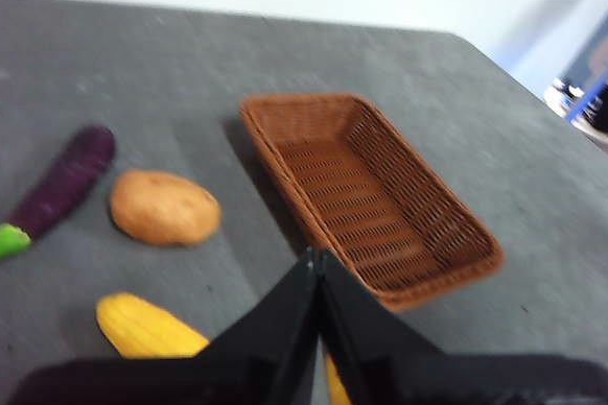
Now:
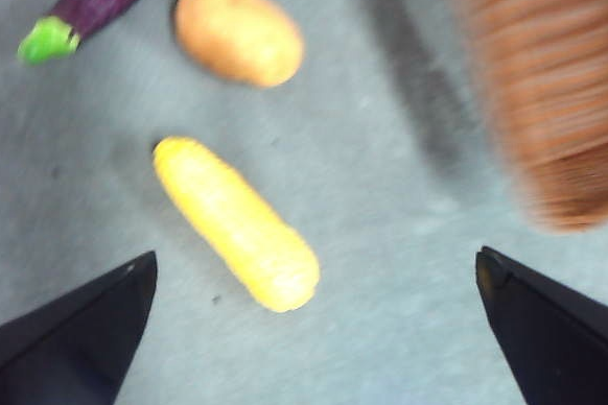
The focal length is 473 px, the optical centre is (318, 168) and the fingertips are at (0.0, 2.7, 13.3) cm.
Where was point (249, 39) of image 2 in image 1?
[170, 207]
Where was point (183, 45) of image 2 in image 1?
[118, 225]
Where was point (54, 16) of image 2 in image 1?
[9, 223]
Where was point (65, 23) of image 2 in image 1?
[18, 225]
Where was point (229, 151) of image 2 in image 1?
[168, 303]
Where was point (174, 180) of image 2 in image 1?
[114, 326]
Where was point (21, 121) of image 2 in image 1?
out of view
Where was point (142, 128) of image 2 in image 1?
[87, 298]
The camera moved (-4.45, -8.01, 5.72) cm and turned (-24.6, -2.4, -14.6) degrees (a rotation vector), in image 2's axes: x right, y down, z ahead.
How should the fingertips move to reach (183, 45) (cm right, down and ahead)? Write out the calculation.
Match in image 1: (118, 225)
Lens distortion: small
With the camera's turn undone = (118, 225) rotated by (24.6, 2.4, 14.6) degrees = (148, -34)
Parallax in y = -34 - 45 = -79 px
Pixels from centre = -34 - 168 = -202 px
Depth = (focal length × move down - pixels from centre × move ahead) / parallax = (473 × (-8.01) - (-202) × 5.72) / (-79) = (-3788.73 - (-1155.44)) / (-79) = -2633.29 / (-79) = 33.3 cm
Right of the camera = (x - centre x) × depth / focal length = (183 - 318) × 33.3 / 473 = -9.5 cm
Down from the camera = (y - centre y) × depth / focal length = (45 - 168) × 33.3 / 473 = -8.7 cm
Offset = (right, down, depth) - fingertips = (-9.5, -8.7, 33.3) - (0.0, 2.7, 13.3) = (-9.5, -11.4, 20.0) cm
Between the fingers? no
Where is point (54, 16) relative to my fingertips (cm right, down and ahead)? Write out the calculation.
Match in image 1: (9, 223)
Lens distortion: small
With the camera's turn undone = (9, 223) rotated by (24.6, 2.4, 14.6) degrees = (36, -66)
Parallax in y = -66 - 16 = -82 px
Pixels from centre = -66 - 168 = -234 px
Depth = (focal length × move down - pixels from centre × move ahead) / parallax = (473 × (-8.01) - (-234) × 5.72) / (-82) = (-3788.73 - (-1338.48)) / (-82) = -2450.25 / (-82) = 29.9 cm
Right of the camera ≈ -16.5 cm
Down from the camera ≈ -9.6 cm
Offset = (right, down, depth) - fingertips = (-16.5, -9.6, 29.9) - (0.0, 2.7, 13.3) = (-16.5, -12.3, 16.6) cm
Between the fingers? no
